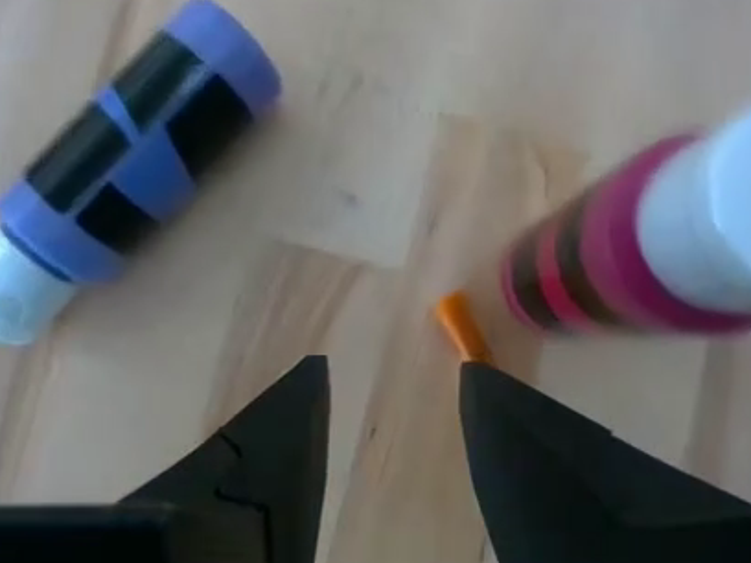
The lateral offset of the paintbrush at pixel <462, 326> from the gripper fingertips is 2.3cm right.
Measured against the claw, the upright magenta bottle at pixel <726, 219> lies right.
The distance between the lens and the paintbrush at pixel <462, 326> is 16.3cm.
